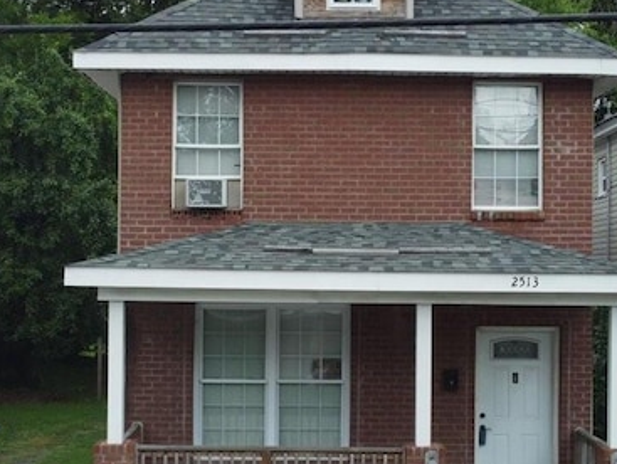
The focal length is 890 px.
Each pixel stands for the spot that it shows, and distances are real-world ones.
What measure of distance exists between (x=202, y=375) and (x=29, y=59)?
1991 cm

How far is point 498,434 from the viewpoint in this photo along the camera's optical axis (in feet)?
34.4

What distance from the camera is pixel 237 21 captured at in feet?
37.7

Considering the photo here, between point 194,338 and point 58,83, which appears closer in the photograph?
point 194,338

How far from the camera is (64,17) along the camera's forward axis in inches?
1154

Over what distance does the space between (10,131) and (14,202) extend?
5.79 ft

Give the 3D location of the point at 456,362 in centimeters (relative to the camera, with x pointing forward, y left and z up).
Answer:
(1051, -176, -155)

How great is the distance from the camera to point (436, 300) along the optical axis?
9043mm

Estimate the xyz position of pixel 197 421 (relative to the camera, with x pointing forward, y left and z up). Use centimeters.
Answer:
(1053, 132, -225)

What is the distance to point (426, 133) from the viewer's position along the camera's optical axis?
11.0m

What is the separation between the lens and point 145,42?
1092cm

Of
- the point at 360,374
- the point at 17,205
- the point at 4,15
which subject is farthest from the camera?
the point at 4,15

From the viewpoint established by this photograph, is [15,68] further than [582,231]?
Yes

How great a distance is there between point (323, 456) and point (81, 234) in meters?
15.5

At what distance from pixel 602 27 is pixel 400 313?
76.8 ft

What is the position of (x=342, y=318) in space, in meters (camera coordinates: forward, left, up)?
(10.60, -0.40, -1.04)

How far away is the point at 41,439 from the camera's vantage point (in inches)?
727

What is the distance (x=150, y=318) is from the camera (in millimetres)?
10661

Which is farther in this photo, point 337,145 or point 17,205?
point 17,205

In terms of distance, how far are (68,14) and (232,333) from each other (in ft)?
74.2

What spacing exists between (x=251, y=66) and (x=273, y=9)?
1549 millimetres

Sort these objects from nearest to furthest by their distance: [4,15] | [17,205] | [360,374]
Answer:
[360,374] → [17,205] → [4,15]

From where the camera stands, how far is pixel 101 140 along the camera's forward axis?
25045 mm
